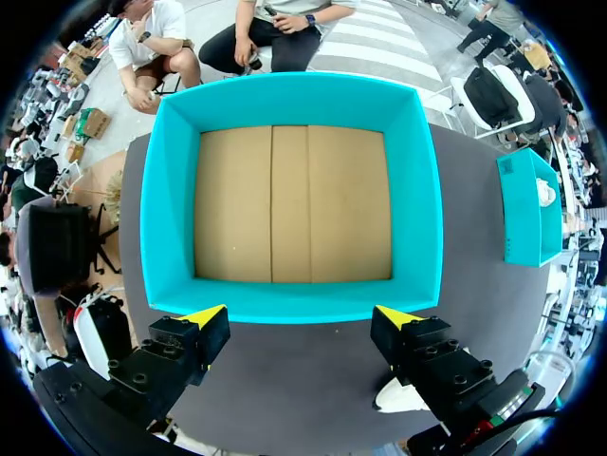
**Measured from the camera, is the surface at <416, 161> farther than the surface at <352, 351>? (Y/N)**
N

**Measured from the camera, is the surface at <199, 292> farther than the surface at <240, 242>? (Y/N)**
N

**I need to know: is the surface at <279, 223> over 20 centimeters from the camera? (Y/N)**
Y

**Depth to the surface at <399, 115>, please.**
25.7 centimeters

